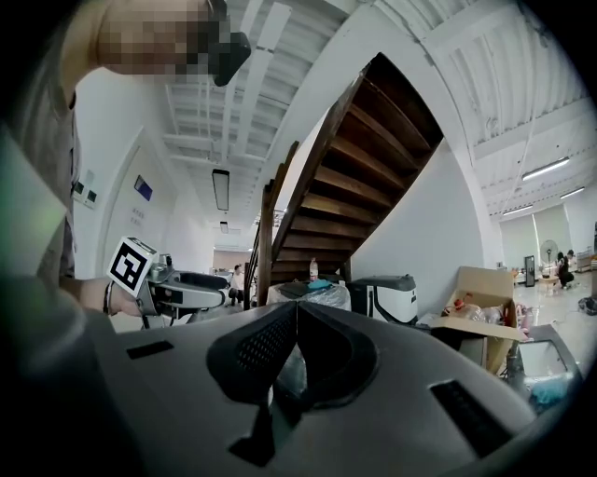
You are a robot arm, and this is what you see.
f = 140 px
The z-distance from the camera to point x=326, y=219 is 64 inches.
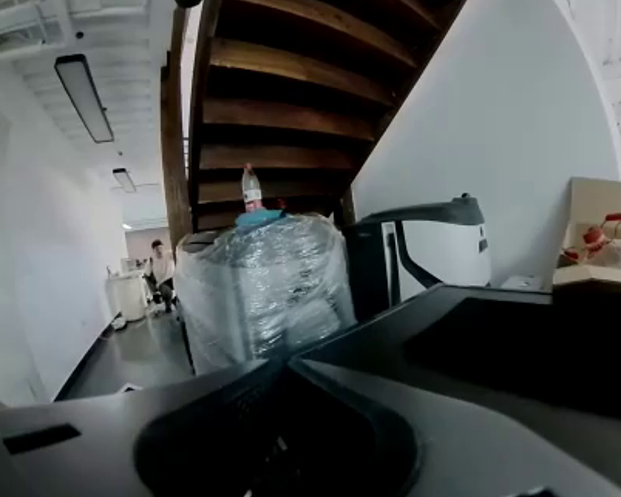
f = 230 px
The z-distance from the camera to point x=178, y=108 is 49 inches.
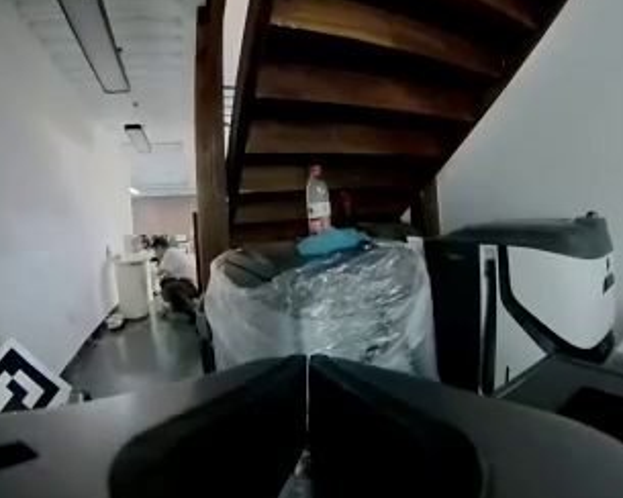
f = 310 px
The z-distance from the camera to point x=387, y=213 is 81 inches.
